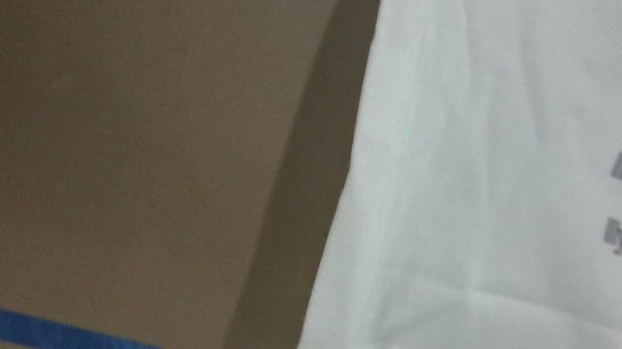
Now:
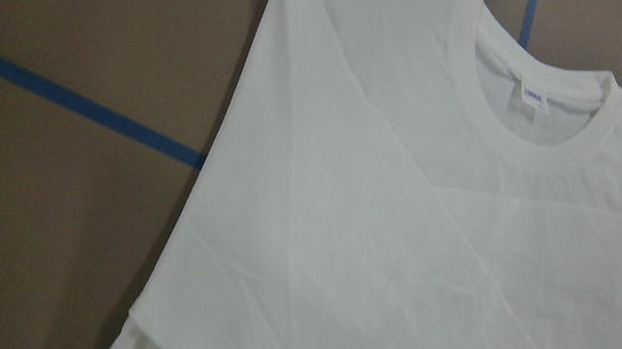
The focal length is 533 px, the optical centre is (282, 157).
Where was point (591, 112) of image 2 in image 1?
out of view
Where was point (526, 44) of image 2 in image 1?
out of view
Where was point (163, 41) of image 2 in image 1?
out of view
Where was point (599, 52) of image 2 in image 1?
out of view
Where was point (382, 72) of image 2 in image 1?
out of view
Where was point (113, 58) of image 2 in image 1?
out of view
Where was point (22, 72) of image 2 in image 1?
out of view
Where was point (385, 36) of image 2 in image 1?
out of view
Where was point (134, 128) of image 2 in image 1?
out of view
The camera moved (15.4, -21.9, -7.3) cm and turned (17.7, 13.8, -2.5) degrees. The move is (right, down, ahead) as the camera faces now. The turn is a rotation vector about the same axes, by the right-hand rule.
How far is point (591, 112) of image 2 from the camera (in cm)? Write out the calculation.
Match in image 1: out of view, so can't triangulate
Estimated depth ~ 48.0 cm
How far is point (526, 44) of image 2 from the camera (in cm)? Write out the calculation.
Match in image 1: out of view, so can't triangulate
Estimated depth ~ 46.6 cm
